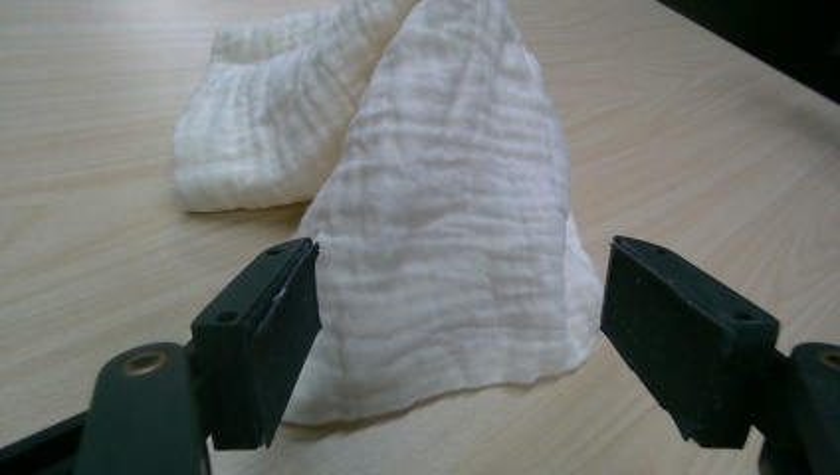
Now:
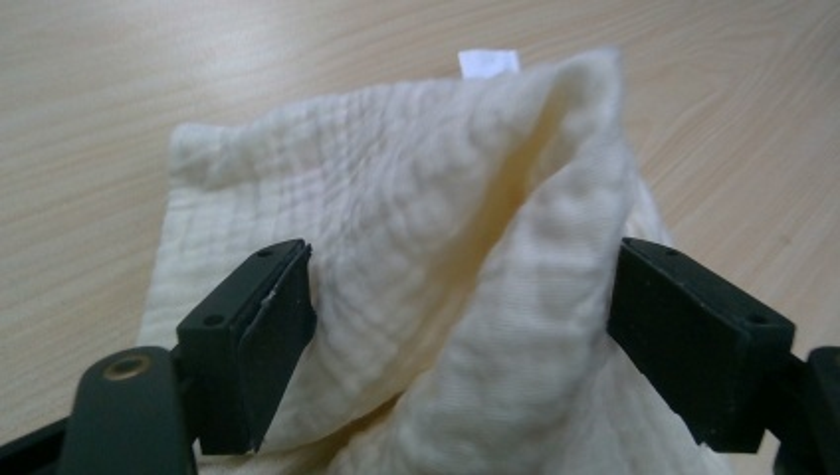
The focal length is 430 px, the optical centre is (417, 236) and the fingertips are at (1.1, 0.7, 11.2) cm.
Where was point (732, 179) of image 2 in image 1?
[635, 147]
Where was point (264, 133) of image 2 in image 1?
[282, 25]
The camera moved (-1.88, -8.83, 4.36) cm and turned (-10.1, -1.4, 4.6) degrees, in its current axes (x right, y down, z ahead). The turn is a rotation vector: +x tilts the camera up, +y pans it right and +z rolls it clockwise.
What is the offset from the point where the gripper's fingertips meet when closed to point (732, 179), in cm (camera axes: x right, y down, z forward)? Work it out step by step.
Same point in image 1: (635, 147)
Lens distortion: small
Without the rotation = (635, 147) rotated by (10.1, 1.4, -4.6) degrees = (650, 43)
Disparity in y = 43 - 179 = -136 px
Pixels from centre = 43 - 236 = -193 px
Depth = (focal length * move down - pixels from centre * move ahead) / disparity = (430 * (-8.83) - (-193) * 4.36) / (-136) = (-3796.9 - (-841.48)) / (-136) = -2955.42 / (-136) = 21.7 cm
Right of the camera ≈ 16.0 cm
Down from the camera ≈ -3.0 cm
From the fingertips = (right, down, depth) - fingertips = (16.0, -3.0, 21.7) - (1.1, 0.7, 11.2) = (14.9, -3.7, 10.5) cm
Would the fingertips close on that exact spot? no
